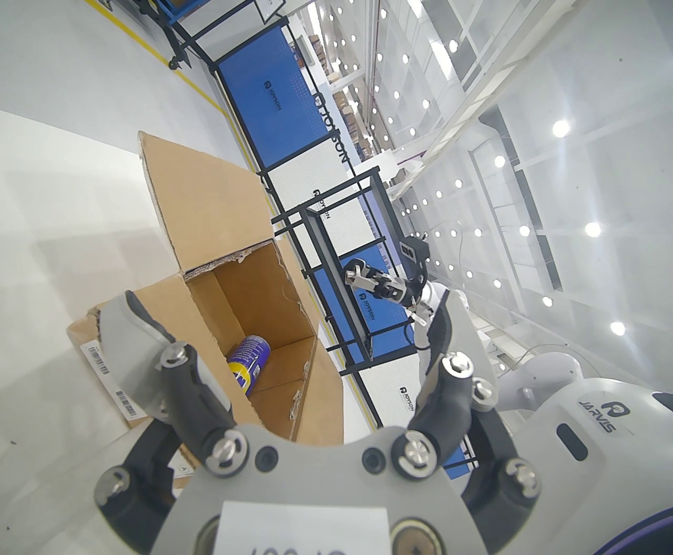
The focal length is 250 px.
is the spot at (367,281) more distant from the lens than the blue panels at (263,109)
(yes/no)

No.

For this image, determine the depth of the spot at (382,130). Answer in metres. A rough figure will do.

Around 5.91 m.

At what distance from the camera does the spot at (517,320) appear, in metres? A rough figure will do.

Around 5.26 m.

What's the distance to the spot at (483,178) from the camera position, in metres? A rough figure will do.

Around 4.70 m.

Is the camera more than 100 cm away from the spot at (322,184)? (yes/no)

Yes.

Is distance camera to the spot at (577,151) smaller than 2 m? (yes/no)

No.

